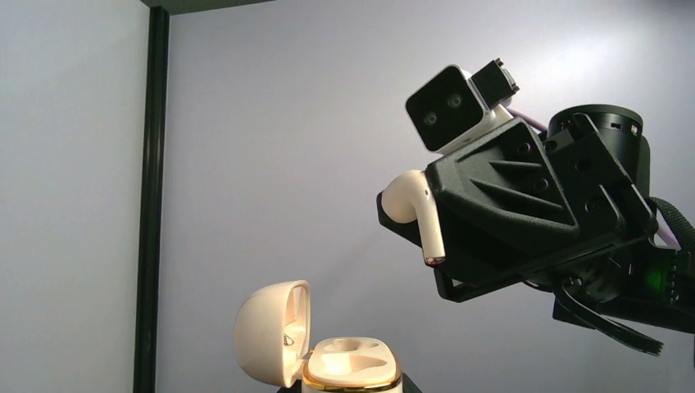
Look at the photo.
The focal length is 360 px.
I need the actual distance from the white earbud located at 412,205 to pixel 135,69, not the on-screen one. Answer: 825 mm
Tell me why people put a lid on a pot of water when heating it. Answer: A lid traps heat and steam, so the water boils faster.
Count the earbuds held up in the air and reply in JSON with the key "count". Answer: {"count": 1}
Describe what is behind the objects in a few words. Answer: Plain pale grey panels
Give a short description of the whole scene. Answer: A black robotic arm with a small camera mounted on it holds a white earbud in the air. Below it is an open white earbud case with a gold-coloured rim. Plain pale panels and a dark vertical strip form the background.
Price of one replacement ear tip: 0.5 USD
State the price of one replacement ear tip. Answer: One replacement ear tip costs 0.5 USD.
